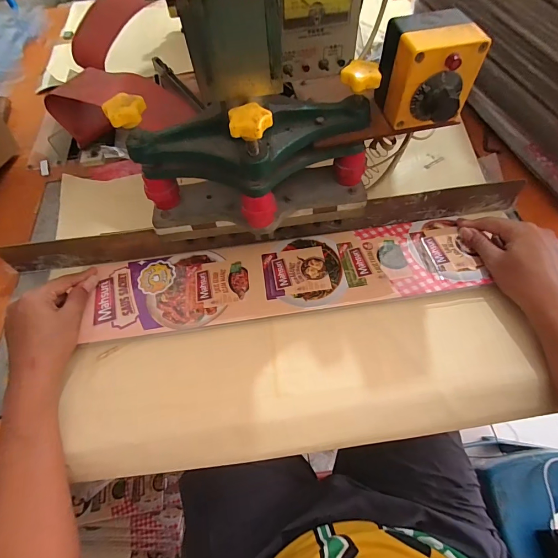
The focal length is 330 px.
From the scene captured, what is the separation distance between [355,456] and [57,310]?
506 mm

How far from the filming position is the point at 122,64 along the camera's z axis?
60.0 cm

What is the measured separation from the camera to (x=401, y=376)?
1.296 feet

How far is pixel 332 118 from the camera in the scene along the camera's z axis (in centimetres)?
33.9

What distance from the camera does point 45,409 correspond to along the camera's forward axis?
1.205ft

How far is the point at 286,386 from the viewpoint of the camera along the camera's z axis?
39.4 cm

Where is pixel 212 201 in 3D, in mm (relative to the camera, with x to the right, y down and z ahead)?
(-83, -97, 418)

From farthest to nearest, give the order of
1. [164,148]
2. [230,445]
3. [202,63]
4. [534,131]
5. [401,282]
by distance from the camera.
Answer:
[534,131], [401,282], [230,445], [164,148], [202,63]

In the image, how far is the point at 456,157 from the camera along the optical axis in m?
0.55

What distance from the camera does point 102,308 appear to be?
449 millimetres

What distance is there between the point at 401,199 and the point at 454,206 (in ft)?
0.29

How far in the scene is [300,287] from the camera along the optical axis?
447 millimetres

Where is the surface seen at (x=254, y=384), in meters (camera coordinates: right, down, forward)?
(-0.029, 0.125, 0.395)

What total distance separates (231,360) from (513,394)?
0.33 meters

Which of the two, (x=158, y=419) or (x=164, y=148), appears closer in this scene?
(x=164, y=148)

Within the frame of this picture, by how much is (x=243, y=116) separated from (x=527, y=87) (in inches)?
19.48

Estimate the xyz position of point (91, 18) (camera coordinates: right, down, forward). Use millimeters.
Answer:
(-324, -449, 576)

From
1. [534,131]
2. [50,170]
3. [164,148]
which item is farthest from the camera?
[50,170]

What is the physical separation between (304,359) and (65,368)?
28.6 cm

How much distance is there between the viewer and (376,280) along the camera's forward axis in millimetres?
444

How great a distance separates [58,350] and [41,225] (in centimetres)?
26.5

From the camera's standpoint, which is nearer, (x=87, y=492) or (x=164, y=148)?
(x=164, y=148)

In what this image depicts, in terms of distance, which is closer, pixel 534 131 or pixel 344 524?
pixel 344 524
